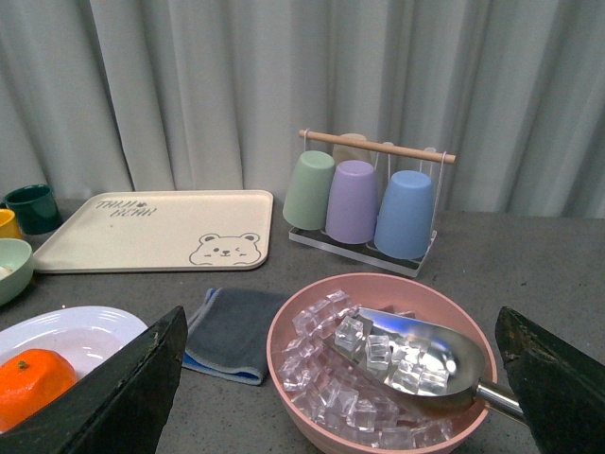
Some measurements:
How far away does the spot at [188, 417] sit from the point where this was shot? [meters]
0.382 meters

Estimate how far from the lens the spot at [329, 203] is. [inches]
22.4 inches

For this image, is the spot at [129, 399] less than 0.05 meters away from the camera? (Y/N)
N

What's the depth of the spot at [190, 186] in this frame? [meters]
0.818 meters

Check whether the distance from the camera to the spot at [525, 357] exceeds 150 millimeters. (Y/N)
N

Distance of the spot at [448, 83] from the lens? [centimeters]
65.7 centimeters

